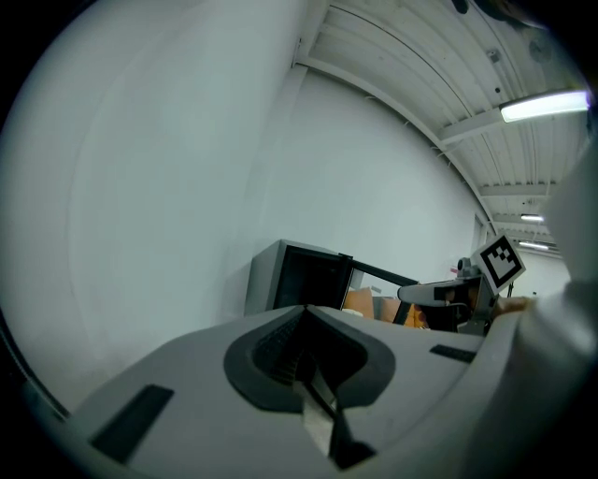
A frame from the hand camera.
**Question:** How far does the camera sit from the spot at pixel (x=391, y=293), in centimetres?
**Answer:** Close to 52.6 cm.

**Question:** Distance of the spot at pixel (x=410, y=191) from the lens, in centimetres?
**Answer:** Somewhere near 130.7 cm.

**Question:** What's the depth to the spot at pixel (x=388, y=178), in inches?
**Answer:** Maybe 47.9 in.

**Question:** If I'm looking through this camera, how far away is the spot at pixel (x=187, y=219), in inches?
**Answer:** Depth: 13.4 in.

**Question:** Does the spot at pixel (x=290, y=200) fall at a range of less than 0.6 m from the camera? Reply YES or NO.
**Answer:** NO.

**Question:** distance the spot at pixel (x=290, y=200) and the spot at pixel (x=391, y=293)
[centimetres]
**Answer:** Somewhere around 86.0 cm.

